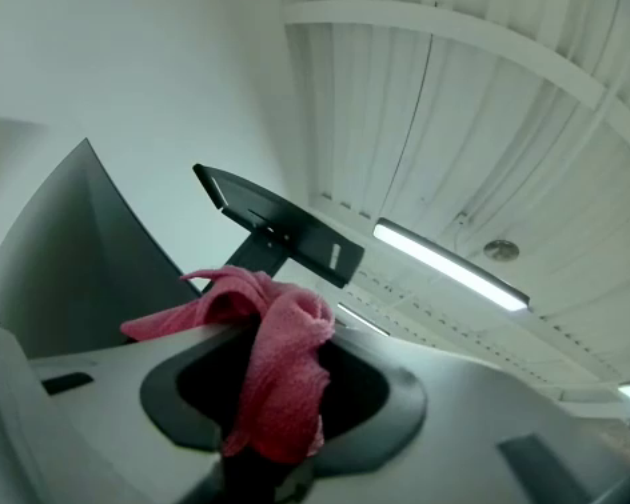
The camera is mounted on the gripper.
> What depth would a depth sensor at the camera report for the spot at pixel (466, 211)?
1241 mm
> What depth would a depth sensor at the camera report for the cloth at (282, 370)?
86 mm
> What depth would a depth sensor at the camera report for the spot at pixel (255, 146)?
1021 mm
> What depth would a depth sensor at the camera report for the spot at pixel (278, 148)?
1202 mm
> What depth would a depth sensor at the camera report for the spot at pixel (220, 42)?
482 mm
